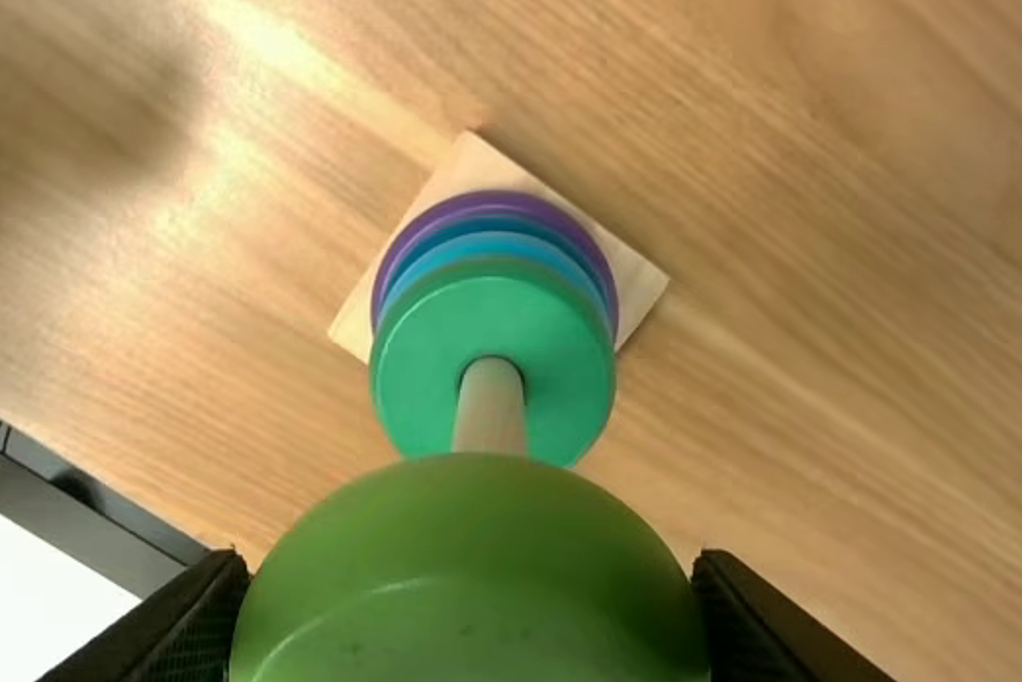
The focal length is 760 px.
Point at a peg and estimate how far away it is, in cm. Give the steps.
Pixel: (490, 406)
Edges: (459, 403), (523, 408)
Size in pixels = √((523 - 459)² + (408 - 403)²) = 64 px
Real size ≈ 1.4 cm
Depth = focal length · real size / size in pixels = 760 · 1.4 / 64 = 16.6 cm
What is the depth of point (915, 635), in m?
0.304
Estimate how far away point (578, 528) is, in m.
0.075
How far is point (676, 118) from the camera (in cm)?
25.5
